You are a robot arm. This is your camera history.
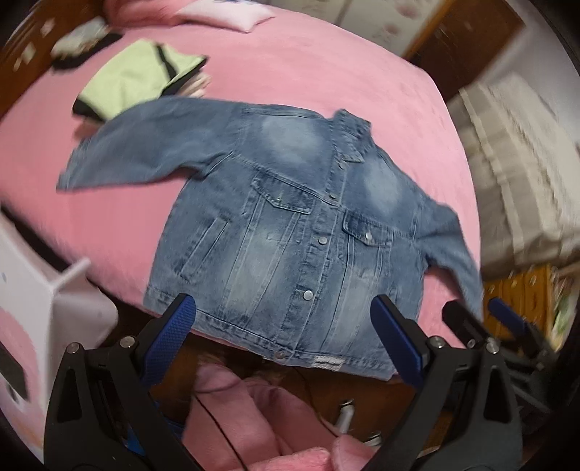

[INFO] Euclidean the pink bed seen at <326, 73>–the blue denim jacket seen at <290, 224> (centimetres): 75
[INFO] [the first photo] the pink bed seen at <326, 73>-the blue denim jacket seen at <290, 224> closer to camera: blue denim jacket
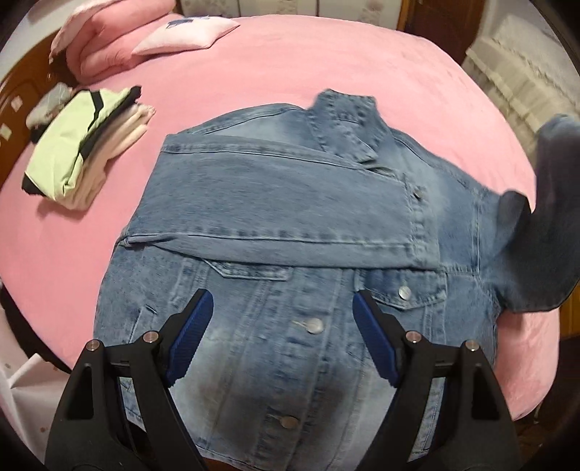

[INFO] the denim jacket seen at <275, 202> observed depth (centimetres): 28
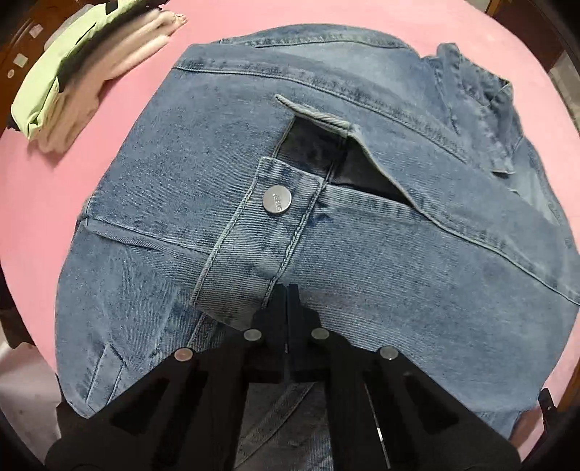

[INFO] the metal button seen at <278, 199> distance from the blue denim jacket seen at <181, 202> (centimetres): 6
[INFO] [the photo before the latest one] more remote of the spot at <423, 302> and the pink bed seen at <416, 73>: pink bed seen at <416, 73>
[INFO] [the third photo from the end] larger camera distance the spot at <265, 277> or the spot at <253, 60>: spot at <253, 60>
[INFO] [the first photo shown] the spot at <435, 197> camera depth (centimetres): 66
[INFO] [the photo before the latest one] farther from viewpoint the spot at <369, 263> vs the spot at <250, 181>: spot at <250, 181>
